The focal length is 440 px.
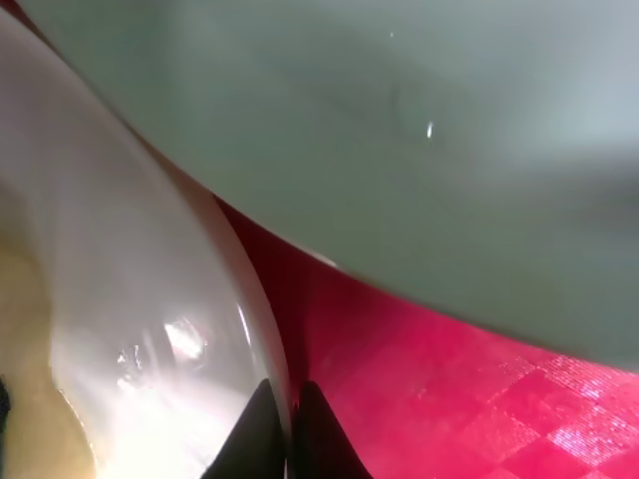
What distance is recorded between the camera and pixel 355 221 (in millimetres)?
79

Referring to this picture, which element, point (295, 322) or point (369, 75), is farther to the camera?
point (295, 322)

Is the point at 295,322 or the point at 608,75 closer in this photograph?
the point at 608,75

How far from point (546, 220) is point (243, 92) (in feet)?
0.177

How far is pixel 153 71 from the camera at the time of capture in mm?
76

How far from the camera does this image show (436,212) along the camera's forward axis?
7.6cm

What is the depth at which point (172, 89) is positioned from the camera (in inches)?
3.04

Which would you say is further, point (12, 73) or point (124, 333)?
point (124, 333)

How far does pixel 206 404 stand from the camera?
4.20 inches

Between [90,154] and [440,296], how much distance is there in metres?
0.073

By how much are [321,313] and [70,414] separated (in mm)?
84

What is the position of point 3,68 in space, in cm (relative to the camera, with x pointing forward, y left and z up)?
(8.1, 6.1, 3.3)

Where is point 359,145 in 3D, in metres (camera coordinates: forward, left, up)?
(0.075, -0.007, 0.016)

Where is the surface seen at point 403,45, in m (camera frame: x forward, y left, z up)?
(0.066, -0.012, 0.029)

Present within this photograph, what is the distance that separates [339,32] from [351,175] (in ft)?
0.074

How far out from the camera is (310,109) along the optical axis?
74 millimetres

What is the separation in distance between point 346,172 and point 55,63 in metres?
0.058

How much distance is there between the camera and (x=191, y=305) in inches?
3.76

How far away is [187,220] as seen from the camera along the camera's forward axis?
0.284ft

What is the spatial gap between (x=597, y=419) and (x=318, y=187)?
0.068 meters

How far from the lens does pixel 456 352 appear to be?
87mm
